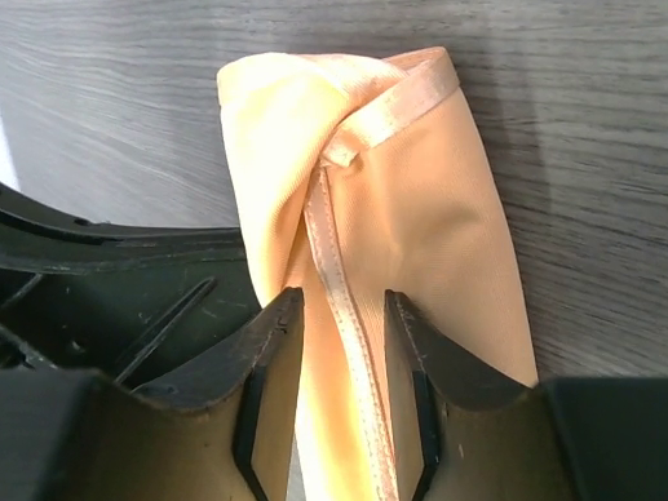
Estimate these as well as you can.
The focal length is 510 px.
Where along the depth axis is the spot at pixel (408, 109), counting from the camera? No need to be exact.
5 inches
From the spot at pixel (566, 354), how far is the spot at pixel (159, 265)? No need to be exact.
5 inches
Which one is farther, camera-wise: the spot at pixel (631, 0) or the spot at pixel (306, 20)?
The spot at pixel (306, 20)
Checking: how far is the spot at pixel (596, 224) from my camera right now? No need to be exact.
4 inches
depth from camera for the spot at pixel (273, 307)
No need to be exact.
5 inches
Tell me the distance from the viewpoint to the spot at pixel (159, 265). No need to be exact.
6 inches
